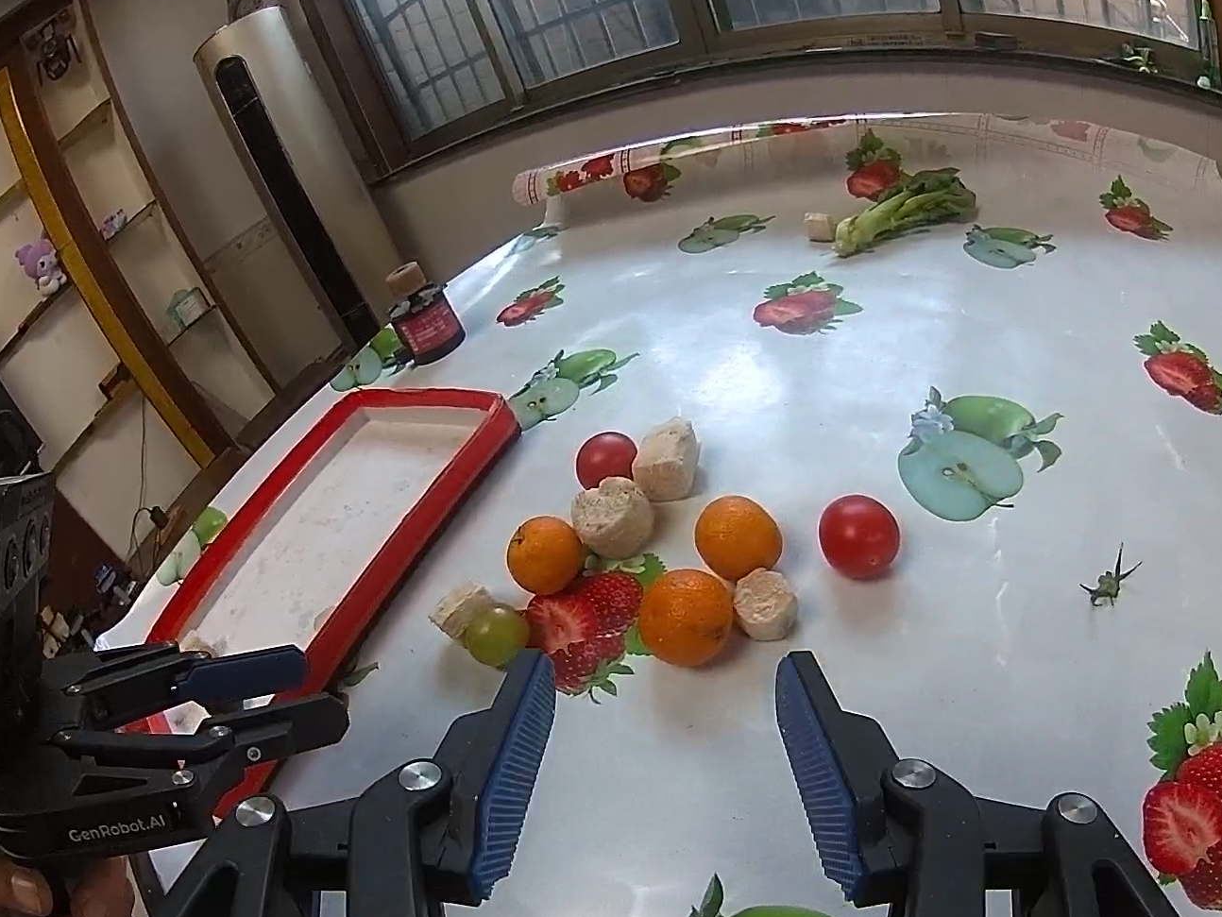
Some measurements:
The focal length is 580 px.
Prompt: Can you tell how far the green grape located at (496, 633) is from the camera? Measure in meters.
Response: 0.233 m

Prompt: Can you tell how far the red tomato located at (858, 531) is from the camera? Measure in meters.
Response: 0.209 m

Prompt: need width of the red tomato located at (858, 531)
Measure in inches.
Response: 1.3 in

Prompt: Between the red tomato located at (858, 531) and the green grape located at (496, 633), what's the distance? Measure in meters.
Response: 0.151 m

